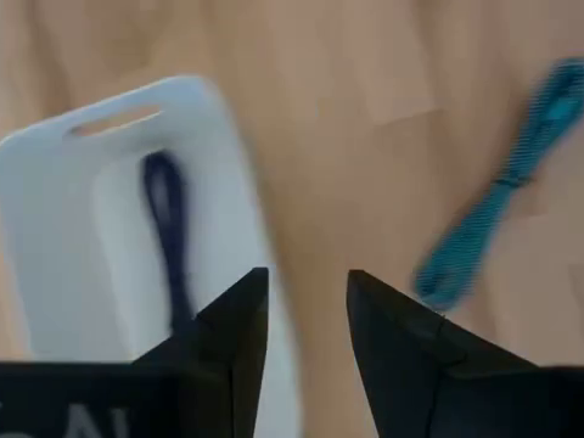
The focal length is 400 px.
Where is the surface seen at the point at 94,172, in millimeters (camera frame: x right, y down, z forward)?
(-134, -32, 261)

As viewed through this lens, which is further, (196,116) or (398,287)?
(398,287)

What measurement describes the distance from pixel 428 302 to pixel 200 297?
15.2 centimetres

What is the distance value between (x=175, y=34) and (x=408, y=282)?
230 mm

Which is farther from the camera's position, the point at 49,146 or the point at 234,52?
the point at 234,52

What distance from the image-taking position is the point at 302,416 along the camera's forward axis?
0.265m

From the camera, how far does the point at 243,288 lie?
0.090 m

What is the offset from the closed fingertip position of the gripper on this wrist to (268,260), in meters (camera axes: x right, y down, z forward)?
(-0.023, 0.008, 0.155)

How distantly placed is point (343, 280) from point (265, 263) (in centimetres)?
5.3

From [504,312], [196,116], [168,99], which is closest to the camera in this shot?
[168,99]

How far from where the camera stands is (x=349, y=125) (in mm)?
257

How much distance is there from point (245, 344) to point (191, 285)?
215 mm

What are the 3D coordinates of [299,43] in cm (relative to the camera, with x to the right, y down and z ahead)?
(0.5, -11.6, 26.0)

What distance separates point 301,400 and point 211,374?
24.0 centimetres

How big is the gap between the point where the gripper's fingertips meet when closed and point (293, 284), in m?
0.156

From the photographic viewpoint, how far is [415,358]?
0.223 feet

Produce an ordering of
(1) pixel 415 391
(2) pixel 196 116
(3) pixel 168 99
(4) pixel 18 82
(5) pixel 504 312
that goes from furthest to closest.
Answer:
(4) pixel 18 82 > (5) pixel 504 312 > (2) pixel 196 116 > (3) pixel 168 99 > (1) pixel 415 391

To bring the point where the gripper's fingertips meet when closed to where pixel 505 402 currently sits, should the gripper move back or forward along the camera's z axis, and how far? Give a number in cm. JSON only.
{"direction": "back", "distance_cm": 6.3}

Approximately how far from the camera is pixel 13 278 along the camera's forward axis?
21.5 centimetres

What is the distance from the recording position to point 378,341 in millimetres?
83

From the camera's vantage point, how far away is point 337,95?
0.258 m

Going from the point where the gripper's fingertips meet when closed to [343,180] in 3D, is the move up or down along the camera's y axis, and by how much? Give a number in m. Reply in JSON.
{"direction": "up", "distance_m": 0.045}

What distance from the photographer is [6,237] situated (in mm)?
216

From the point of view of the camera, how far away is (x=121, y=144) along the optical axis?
0.780ft

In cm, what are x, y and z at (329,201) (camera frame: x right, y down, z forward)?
(2.4, -1.2, 26.0)

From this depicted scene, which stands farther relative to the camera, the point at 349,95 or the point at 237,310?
the point at 349,95

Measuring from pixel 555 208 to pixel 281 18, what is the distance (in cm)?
21.1
